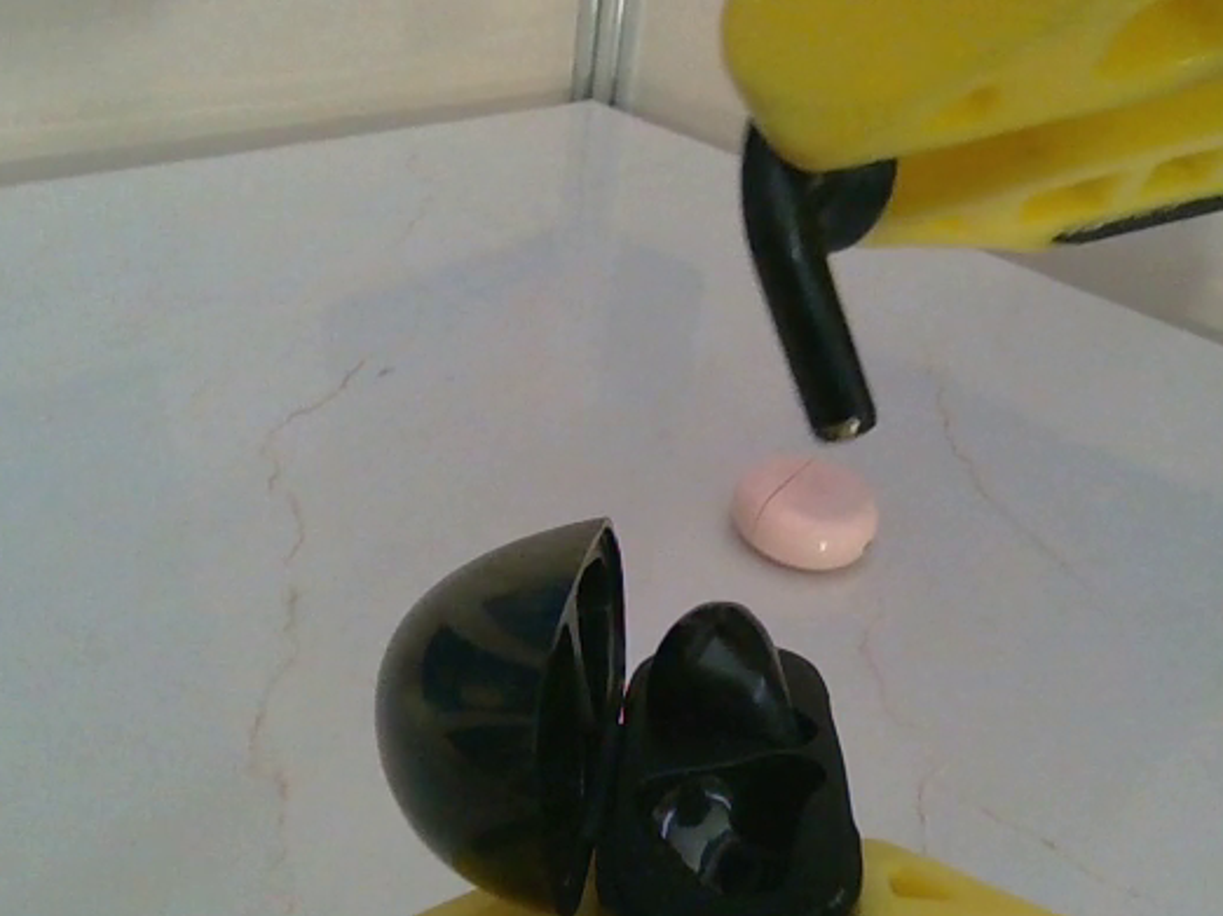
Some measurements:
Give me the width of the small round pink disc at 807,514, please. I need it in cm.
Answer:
Probably around 4.9 cm.
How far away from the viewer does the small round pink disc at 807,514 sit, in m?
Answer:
Its depth is about 0.300 m.
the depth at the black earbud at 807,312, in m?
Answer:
Its depth is about 0.076 m.
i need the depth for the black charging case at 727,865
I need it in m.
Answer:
I'd say 0.072 m.
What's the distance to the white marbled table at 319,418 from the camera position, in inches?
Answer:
Estimated at 12.7 in.
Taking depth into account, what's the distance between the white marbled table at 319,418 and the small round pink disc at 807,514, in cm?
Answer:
Roughly 17.4 cm in a straight line.
